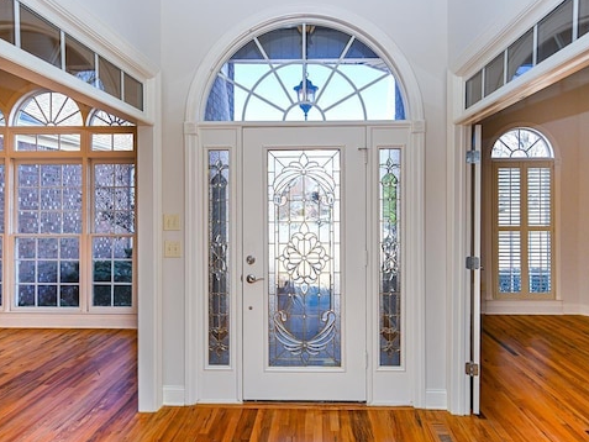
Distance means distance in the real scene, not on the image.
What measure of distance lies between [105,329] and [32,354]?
3.77 ft

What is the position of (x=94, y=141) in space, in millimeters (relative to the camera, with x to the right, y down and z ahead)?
(-2593, -1029, 5892)

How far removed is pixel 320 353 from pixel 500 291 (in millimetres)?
4241

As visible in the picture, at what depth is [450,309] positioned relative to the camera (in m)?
3.34

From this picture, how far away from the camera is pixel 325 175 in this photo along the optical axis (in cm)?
346

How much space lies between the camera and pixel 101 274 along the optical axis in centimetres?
588

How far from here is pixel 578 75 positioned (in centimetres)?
576

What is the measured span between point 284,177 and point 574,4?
2000 millimetres

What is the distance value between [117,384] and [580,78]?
640 cm

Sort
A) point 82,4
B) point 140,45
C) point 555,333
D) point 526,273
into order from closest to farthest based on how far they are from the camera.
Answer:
point 82,4
point 140,45
point 555,333
point 526,273

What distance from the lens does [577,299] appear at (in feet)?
21.4

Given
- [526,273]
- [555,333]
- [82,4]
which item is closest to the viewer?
[82,4]

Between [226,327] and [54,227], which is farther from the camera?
[54,227]

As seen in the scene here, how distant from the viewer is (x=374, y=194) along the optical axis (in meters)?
3.43

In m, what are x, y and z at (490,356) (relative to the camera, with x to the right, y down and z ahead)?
(2.00, 1.38, 4.71)

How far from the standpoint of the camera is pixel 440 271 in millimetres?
3403

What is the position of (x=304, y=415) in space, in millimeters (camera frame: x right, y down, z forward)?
(70, 1396, 3249)

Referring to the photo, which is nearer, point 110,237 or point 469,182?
point 469,182

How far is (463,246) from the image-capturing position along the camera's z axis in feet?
10.8

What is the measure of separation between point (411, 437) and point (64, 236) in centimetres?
490

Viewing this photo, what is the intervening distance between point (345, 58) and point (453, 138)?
3.32 feet

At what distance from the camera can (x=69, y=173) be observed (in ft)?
19.4

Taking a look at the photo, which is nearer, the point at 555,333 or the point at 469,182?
the point at 469,182
